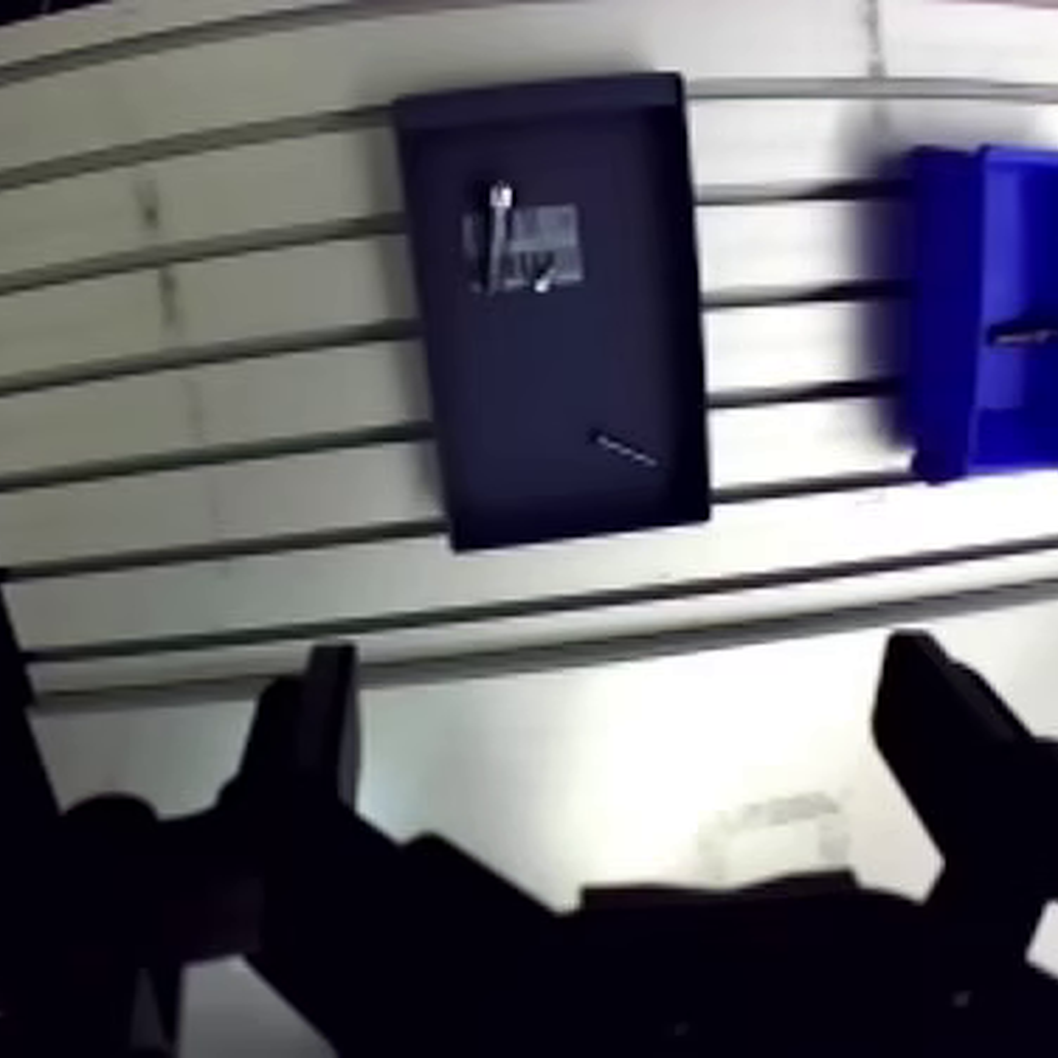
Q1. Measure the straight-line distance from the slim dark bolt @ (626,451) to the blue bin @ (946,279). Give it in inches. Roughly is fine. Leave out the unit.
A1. 7

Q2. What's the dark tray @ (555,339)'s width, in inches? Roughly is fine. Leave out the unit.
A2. 5

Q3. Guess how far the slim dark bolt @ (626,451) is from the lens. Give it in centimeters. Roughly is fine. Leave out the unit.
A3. 51

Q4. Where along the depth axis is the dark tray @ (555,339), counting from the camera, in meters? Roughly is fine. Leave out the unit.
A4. 0.49

